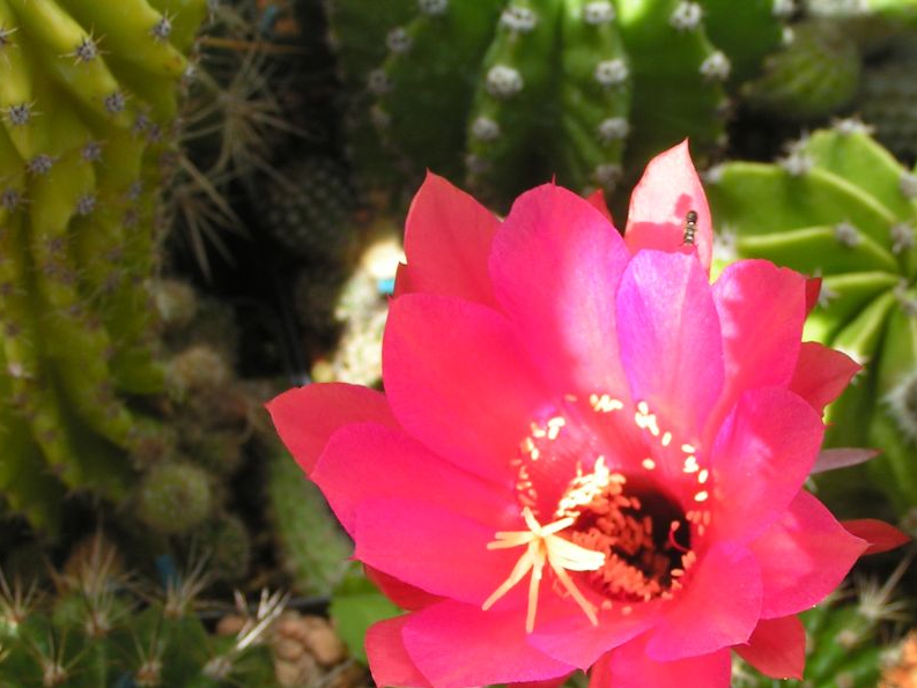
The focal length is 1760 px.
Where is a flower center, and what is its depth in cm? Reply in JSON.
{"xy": [604, 508], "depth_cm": 27.4}
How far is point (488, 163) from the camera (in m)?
0.370
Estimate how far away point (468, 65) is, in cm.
36.6
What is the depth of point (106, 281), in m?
0.323
